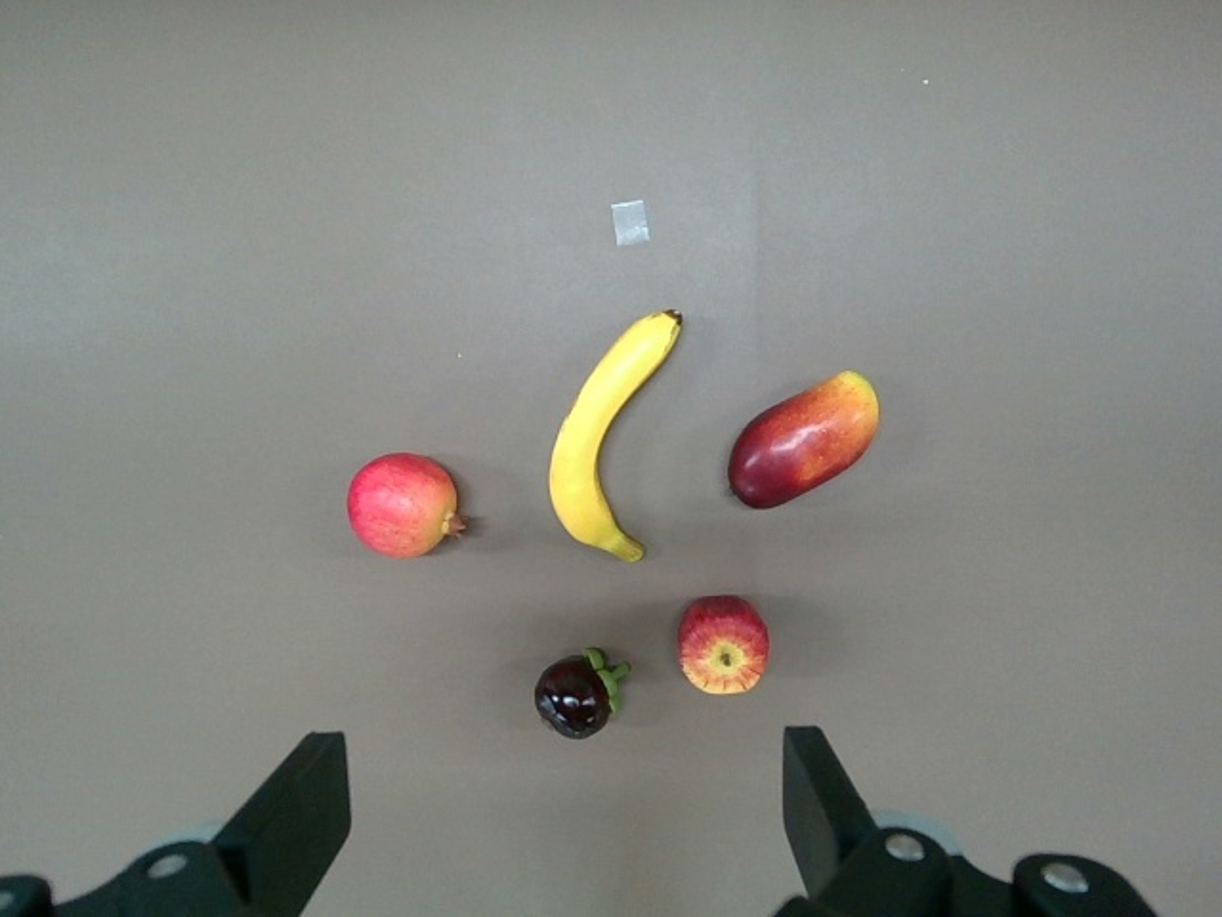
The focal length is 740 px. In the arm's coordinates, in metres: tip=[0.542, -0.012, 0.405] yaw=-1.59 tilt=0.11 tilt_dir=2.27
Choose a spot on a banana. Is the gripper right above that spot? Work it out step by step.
Banana: pixel (579, 501)
Spot straight below the gripper: (646, 463)
Offset right in the image ~ -0.048 m
Offset up in the image ~ -0.022 m
Image right, in the arm's axes = (cos(yaw), sin(yaw)) = (cos(-1.59), sin(-1.59)) = (-0.019, -1.000)
Image up, in the arm's axes = (-sin(yaw), cos(yaw)) = (1.000, -0.019)
Move = offset right * image right + offset up * image up = -0.048 * (-0.019, -1.000) + (-0.022) * (1.000, -0.019) = (-0.021, 0.048) m
New position = tip + move = (0.542, -0.012) + (-0.021, 0.048) = (0.521, 0.036) m
Distance to move = sqrt((-0.021)**2 + 0.048**2) = 0.052 m
Lined up (within 0.02 m)? 0.052 >= 0.02, so no
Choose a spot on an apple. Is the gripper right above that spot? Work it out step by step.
Apple: pixel (722, 631)
Spot straight below the gripper: (646, 463)
Offset right in the image ~ 0.055 m
Offset up in the image ~ -0.111 m
Image right, in the arm's axes = (cos(yaw), sin(yaw)) = (cos(-1.59), sin(-1.59)) = (-0.019, -1.000)
Image up, in the arm's axes = (-sin(yaw), cos(yaw)) = (1.000, -0.019)
Move = offset right * image right + offset up * image up = 0.055 * (-0.019, -1.000) + (-0.111) * (1.000, -0.019) = (-0.112, -0.053) m
New position = tip + move = (0.542, -0.012) + (-0.112, -0.053) = (0.430, -0.065) m
Distance to move = sqrt((-0.112)**2 + (-0.053)**2) = 0.124 m
Lined up (within 0.02 m)? 0.124 >= 0.02, so no
